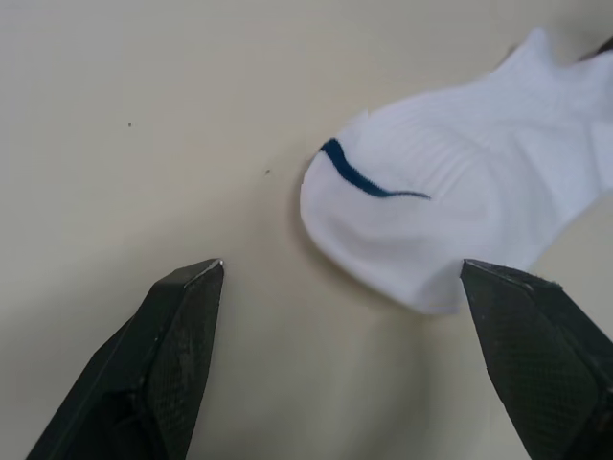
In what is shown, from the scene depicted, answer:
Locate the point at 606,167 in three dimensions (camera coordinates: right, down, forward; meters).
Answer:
(0.148, -0.031, 0.183)

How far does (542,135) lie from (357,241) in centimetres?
13.2

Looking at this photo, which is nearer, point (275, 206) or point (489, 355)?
point (489, 355)

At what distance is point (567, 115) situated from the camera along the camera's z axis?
7.76 inches

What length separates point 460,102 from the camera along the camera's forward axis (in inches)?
6.67

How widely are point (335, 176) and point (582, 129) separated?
160 mm

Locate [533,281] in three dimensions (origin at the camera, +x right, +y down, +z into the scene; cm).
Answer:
(4.6, 1.1, 7.6)

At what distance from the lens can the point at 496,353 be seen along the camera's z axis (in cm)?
8.3

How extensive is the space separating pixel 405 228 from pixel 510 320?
3.9 centimetres

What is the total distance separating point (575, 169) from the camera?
0.565ft

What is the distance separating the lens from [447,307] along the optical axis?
10.6 centimetres

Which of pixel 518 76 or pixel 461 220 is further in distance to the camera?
pixel 518 76

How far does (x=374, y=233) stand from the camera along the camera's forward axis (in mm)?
106

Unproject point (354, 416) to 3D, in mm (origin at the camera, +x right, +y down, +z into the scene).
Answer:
(14, 53, 106)

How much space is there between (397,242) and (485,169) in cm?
5.2

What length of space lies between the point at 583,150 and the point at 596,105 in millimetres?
48

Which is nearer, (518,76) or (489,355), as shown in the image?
(489,355)

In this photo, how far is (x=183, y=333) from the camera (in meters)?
0.07

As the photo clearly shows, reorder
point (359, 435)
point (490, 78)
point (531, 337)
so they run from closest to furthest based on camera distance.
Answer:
1. point (531, 337)
2. point (359, 435)
3. point (490, 78)

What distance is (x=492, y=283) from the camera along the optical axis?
0.09 meters

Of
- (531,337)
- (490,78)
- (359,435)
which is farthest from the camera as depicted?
(490,78)

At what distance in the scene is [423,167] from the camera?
124 mm

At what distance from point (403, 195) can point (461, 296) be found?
3.4 cm
